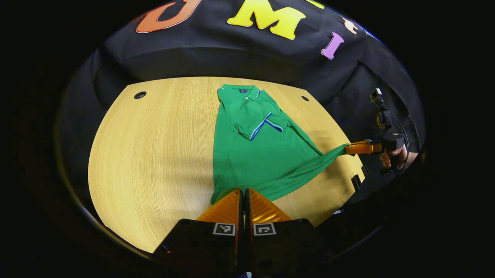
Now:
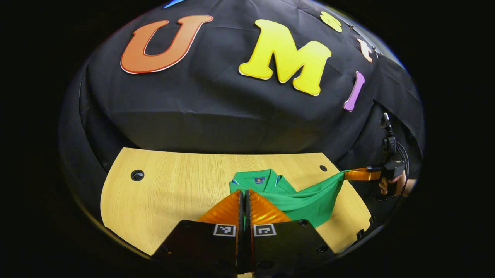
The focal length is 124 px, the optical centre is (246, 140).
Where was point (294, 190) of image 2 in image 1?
[277, 104]
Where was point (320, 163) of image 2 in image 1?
[302, 94]
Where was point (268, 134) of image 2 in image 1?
[252, 63]
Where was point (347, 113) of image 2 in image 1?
[328, 61]
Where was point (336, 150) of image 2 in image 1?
[320, 93]
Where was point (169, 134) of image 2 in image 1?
[171, 66]
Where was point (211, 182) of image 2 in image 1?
[203, 93]
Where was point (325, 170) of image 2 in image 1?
[307, 100]
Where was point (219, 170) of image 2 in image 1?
[210, 87]
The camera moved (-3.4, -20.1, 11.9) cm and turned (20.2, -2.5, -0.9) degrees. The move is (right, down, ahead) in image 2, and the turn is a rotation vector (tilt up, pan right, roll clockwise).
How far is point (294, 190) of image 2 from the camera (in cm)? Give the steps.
Same point in image 1: (277, 104)
Lens distortion: too large to triangulate
Depth by eye ≈ 38.8 cm
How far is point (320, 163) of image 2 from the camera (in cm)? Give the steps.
Same point in image 1: (302, 94)
Lens distortion: too large to triangulate
Depth by eye ≈ 58.9 cm
